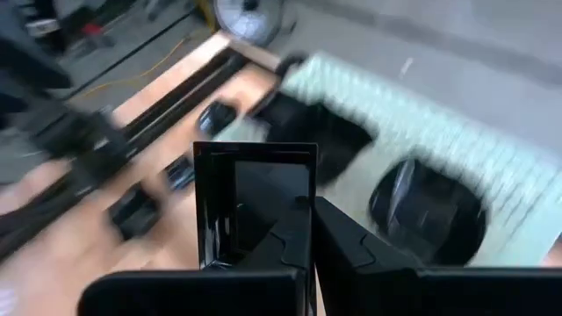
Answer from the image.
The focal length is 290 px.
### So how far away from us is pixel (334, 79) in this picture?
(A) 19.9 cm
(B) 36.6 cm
B

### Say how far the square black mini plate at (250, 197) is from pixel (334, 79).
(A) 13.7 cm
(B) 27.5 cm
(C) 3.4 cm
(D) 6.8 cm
B

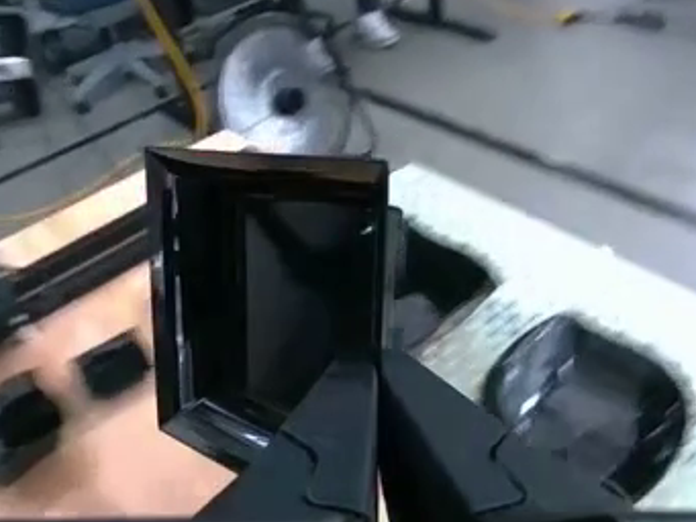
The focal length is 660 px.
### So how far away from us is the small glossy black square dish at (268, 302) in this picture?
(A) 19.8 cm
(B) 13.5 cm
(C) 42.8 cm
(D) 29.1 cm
B

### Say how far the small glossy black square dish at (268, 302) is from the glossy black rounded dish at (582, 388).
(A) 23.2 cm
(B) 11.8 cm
A

